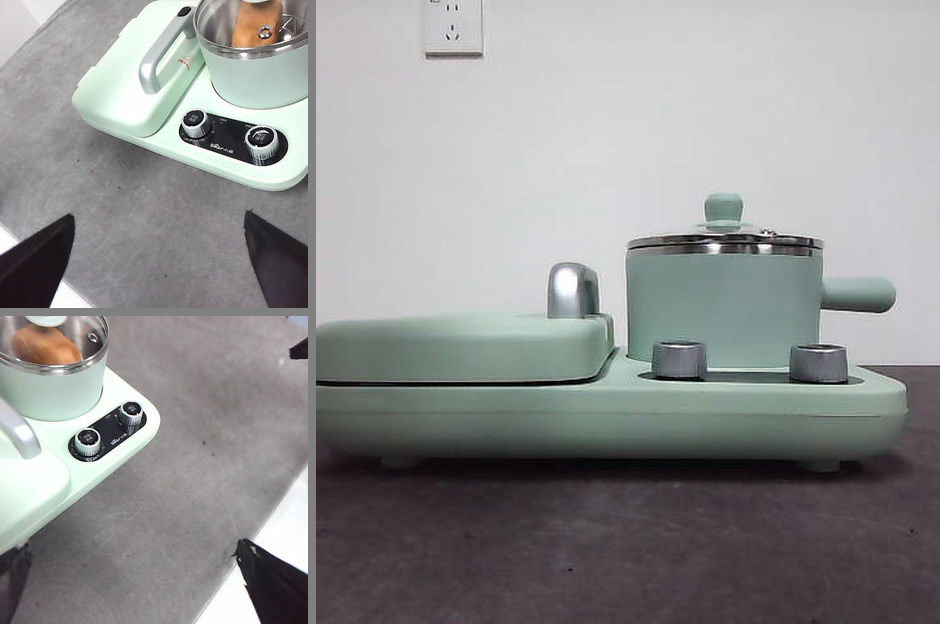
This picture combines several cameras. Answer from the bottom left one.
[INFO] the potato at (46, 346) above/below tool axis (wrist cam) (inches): up: 3.5
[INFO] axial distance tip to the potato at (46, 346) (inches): 11.9
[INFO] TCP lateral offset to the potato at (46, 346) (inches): left: 4.3
